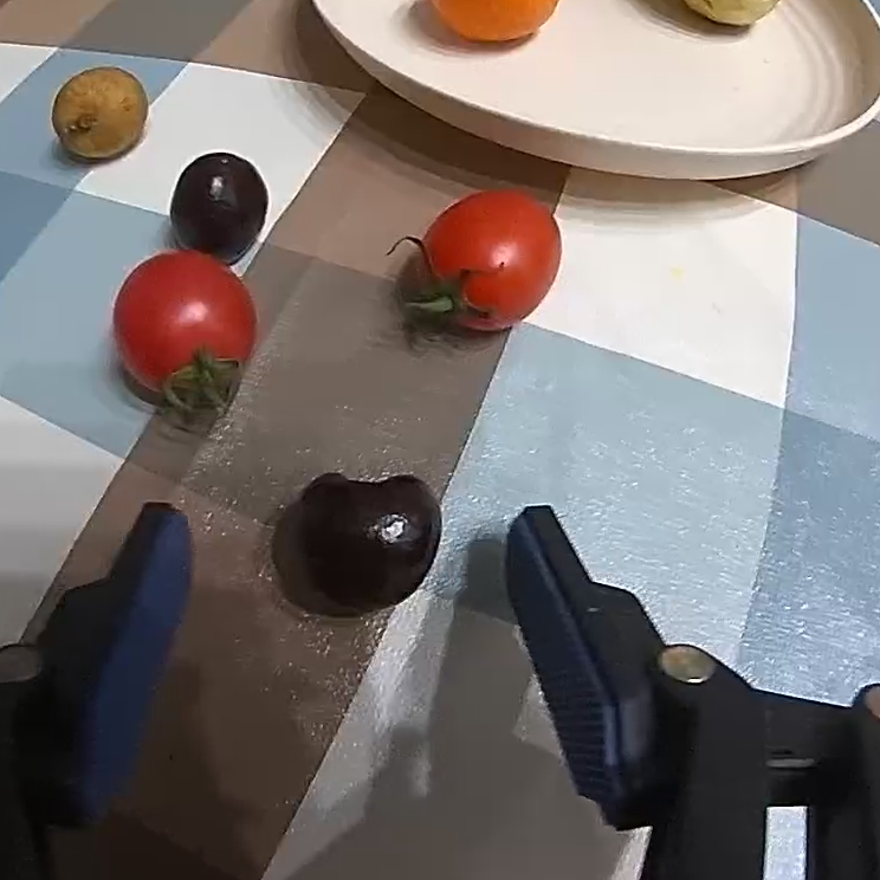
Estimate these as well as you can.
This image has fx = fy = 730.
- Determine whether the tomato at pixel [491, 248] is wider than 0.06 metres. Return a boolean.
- false
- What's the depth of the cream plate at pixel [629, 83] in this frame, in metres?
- 0.201 metres, roughly.
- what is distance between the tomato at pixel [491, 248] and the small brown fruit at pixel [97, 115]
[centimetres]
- Around 11.9 centimetres.
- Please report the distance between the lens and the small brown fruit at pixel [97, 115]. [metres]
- Maybe 0.190 metres.
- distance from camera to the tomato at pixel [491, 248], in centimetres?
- Looks like 14.3 centimetres.
